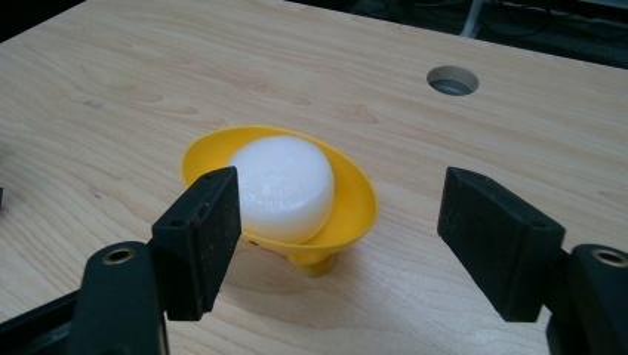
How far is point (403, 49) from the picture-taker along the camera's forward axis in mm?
362

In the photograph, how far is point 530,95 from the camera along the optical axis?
0.304m

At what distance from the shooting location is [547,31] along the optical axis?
1618mm

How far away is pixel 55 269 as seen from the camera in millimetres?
222

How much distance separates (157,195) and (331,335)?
17.0cm

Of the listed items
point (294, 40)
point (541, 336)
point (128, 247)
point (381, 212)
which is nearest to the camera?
point (128, 247)

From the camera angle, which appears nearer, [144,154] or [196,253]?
[196,253]

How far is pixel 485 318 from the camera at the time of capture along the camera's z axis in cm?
18.7

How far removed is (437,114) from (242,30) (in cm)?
27.0

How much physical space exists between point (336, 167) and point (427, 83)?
182 millimetres

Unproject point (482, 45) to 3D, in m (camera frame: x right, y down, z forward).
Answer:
(0.190, -0.149, 0.360)

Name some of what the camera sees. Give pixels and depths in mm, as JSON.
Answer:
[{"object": "bowl", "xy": [356, 201], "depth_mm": 190}]

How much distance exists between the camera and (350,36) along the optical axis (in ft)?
1.267

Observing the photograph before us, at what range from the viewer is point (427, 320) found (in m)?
0.188

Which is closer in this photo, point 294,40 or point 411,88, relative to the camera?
point 411,88

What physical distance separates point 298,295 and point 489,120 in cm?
22.5

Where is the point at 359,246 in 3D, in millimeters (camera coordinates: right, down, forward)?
(31, 47, 219)

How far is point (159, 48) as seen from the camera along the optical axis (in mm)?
396
